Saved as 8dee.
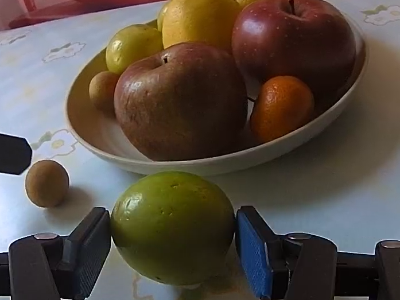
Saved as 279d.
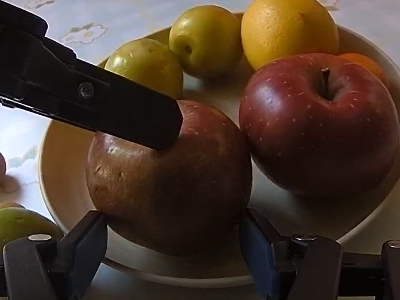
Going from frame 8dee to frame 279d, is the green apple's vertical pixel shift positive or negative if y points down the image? negative
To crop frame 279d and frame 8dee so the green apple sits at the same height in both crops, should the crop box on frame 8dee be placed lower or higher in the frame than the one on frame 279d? lower
